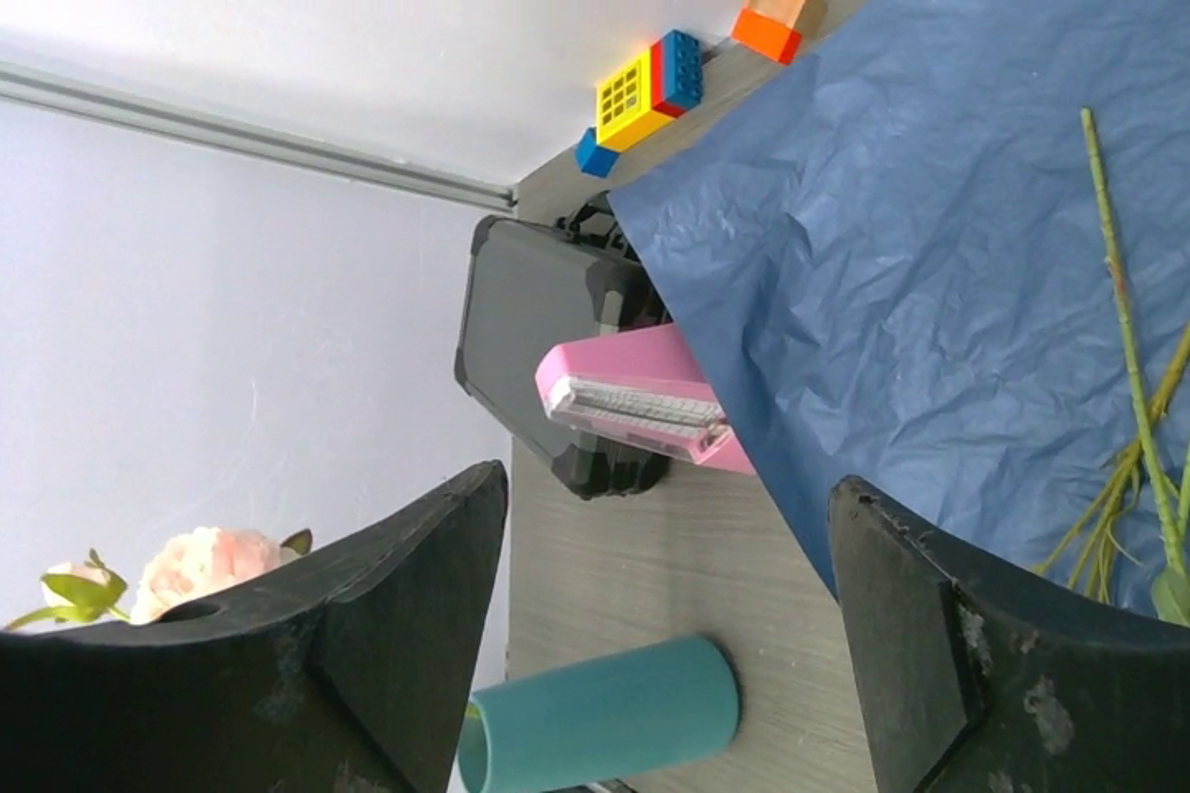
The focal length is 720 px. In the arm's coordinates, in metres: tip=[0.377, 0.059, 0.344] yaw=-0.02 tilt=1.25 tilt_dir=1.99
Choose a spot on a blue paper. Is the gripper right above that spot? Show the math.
Blue paper: pixel (866, 238)
Spot straight below the gripper: (1184, 499)
Gap right in the image: about -0.162 m
Gap up in the image: about 0.175 m
Image right, in the arm's axes = (cos(yaw), sin(yaw)) = (cos(-0.02), sin(-0.02)) = (1.000, -0.020)
Image up, in the arm's axes = (-sin(yaw), cos(yaw)) = (0.020, 1.000)
Move = gap right * image right + gap up * image up = -0.162 * (1.000, -0.020) + 0.175 * (0.020, 1.000) = (-0.159, 0.178) m
Goal = tip + move = (0.377, 0.059) + (-0.159, 0.178) = (0.218, 0.237) m
Distance to move = sqrt((-0.159)^2 + 0.178^2) = 0.239 m
Lined up (within 0.02 m)? 0.239 >= 0.02, so no
